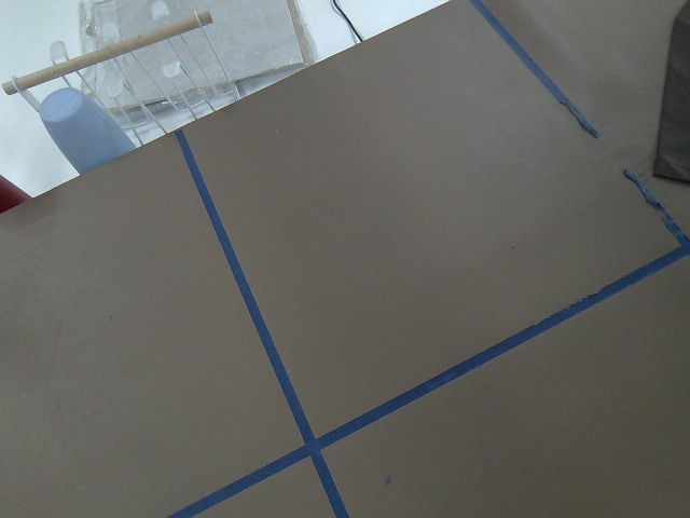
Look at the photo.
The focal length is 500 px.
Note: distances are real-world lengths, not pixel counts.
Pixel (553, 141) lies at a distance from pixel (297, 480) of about 42.9 centimeters.
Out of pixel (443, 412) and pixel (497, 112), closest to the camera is pixel (443, 412).
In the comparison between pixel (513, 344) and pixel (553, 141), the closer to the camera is pixel (513, 344).
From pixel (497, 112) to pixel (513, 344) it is 26.2 centimeters.
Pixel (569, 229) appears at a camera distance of 50.1 centimeters.
